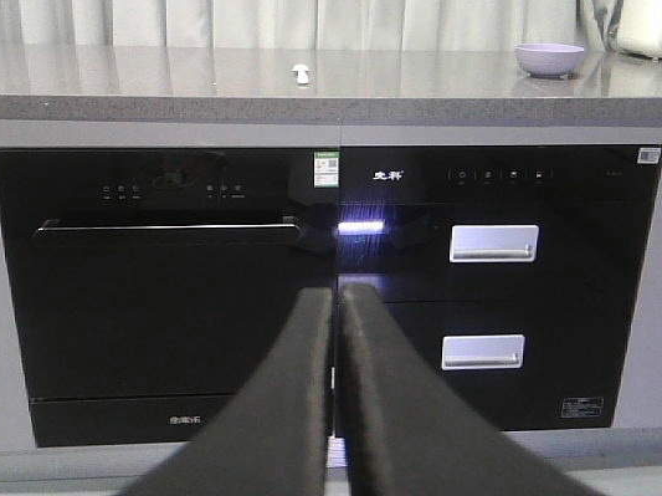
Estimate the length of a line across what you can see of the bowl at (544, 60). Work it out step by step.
Real span ≈ 11.9 cm
Edge pixels: (517, 60), (581, 60)
Span in the image = 581 − 517 = 64 px
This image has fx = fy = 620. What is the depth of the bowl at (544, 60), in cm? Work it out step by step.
Distance from the camera = focal length × real span ÷ span in the image = 620 × 11.9 ÷ 64 = 115.3 cm
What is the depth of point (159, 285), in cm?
111.8
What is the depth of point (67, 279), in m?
1.097
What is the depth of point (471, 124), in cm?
106.3
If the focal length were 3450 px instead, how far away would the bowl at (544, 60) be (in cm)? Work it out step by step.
Distance from the camera = focal length × real span ÷ span in the image = 3450 × 11.9 ÷ 64 = 641.5 cm
